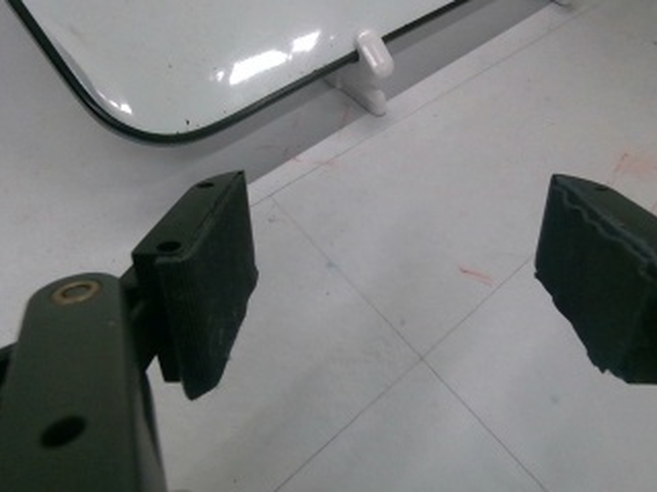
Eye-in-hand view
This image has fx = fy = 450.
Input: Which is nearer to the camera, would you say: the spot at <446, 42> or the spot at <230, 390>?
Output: the spot at <230, 390>
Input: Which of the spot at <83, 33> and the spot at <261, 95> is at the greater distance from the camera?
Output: the spot at <261, 95>
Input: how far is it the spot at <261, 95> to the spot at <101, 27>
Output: approx. 2.3 inches
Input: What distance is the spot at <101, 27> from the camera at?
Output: approx. 6.2 inches
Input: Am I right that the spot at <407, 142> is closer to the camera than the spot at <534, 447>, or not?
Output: nope
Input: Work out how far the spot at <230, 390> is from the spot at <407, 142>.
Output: approx. 5.4 inches
